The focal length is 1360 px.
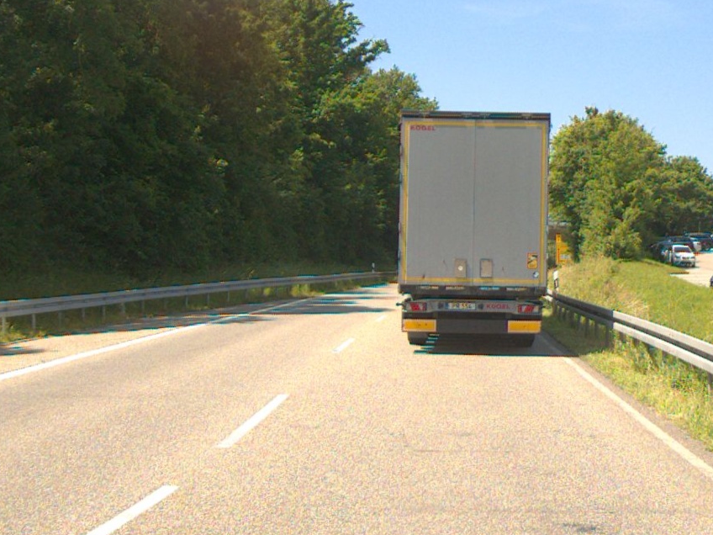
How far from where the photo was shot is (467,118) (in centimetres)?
2234

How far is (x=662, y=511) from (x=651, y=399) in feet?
22.9

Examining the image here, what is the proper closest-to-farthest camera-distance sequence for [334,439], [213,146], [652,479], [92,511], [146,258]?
[92,511]
[652,479]
[334,439]
[146,258]
[213,146]

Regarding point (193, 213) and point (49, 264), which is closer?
point (49, 264)

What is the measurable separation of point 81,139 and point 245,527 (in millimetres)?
38837

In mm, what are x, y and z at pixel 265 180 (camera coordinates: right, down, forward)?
(-4535, -4152, 68516)

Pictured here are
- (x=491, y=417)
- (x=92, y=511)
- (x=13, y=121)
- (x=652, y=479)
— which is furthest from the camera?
(x=13, y=121)

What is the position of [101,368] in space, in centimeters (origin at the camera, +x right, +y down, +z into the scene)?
(-363, 138, 1973)

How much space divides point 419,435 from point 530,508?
3.60 m

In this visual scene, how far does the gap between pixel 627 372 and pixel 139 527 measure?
487 inches

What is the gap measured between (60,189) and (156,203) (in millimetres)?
7575

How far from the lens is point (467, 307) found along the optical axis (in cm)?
2262

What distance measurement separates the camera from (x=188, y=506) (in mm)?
8612

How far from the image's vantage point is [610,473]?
10.1 m

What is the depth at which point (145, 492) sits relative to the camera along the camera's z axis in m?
9.16

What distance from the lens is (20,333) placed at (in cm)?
3037

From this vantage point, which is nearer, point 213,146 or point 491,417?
point 491,417

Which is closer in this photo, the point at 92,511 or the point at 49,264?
the point at 92,511

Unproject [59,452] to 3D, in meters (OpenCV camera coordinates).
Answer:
(-2.38, 1.42, 11.17)

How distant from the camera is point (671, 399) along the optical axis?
1509 cm

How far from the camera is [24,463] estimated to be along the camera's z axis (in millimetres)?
10524

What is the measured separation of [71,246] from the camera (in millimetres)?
46302

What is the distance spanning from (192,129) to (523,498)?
44890 millimetres
